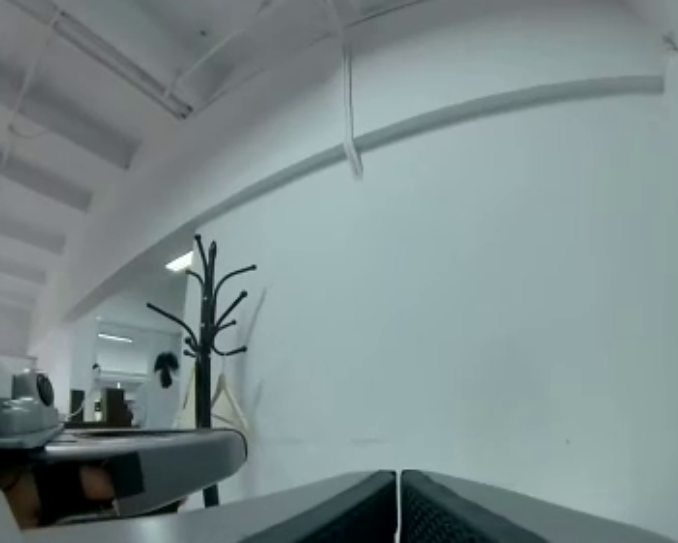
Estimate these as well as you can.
[request] Give me the depth of point (211,147). In metres, please.
[reply] Point (211,147) sits 1.92 meters from the camera.
[request] Would you say point (248,254) sits under 2.2 meters away from the camera? (Y/N)
[reply] Y
[request] depth check: point (400,240) vs point (248,209), which is farther
[reply] Of point (400,240) and point (248,209), the one farther from the camera is point (248,209).
